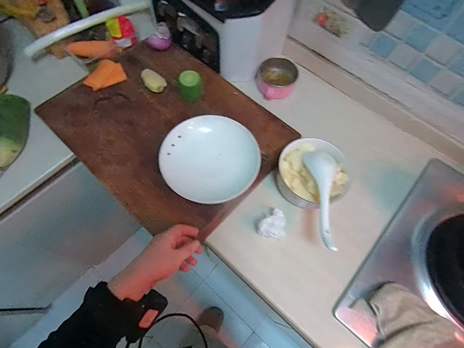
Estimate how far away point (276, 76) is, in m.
0.673
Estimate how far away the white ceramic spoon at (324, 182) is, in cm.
52.4
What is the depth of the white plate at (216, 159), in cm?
55.4
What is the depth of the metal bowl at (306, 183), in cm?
57.4
